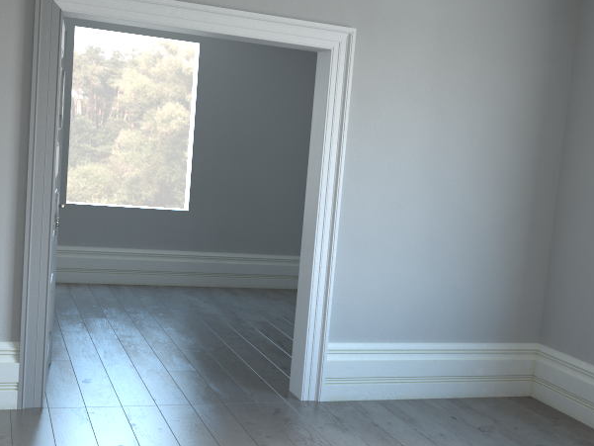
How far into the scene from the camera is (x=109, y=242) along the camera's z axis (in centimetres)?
879

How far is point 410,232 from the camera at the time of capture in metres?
5.35

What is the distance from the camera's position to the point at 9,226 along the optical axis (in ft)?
15.2

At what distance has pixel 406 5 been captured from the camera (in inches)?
204

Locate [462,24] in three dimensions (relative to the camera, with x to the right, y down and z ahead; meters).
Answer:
(1.00, -1.20, 5.31)

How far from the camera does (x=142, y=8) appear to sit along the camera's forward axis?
185 inches

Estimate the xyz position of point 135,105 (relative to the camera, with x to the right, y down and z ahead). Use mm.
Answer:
(-1972, -1441, 11061)

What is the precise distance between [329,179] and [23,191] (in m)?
1.67

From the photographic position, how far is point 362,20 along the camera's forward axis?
5.11 meters

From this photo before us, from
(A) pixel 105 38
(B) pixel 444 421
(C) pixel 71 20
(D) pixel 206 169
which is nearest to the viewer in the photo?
(B) pixel 444 421

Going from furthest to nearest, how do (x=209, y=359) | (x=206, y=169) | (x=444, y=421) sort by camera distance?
(x=206, y=169) → (x=209, y=359) → (x=444, y=421)

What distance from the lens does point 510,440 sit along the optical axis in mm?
4739

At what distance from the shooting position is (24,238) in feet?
15.3

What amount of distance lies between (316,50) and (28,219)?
1.88 metres

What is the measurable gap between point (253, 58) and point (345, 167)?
13.7 ft

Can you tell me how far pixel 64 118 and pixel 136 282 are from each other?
172 centimetres

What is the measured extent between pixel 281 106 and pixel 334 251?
14.1 ft

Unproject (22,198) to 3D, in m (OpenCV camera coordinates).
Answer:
(-1.41, -0.12, 4.63)

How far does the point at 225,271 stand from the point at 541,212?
4254 millimetres

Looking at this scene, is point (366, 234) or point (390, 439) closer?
point (390, 439)

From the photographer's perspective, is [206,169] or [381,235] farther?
[206,169]

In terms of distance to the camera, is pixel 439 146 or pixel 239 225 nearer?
pixel 439 146

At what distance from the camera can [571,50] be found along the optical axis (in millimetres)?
5577
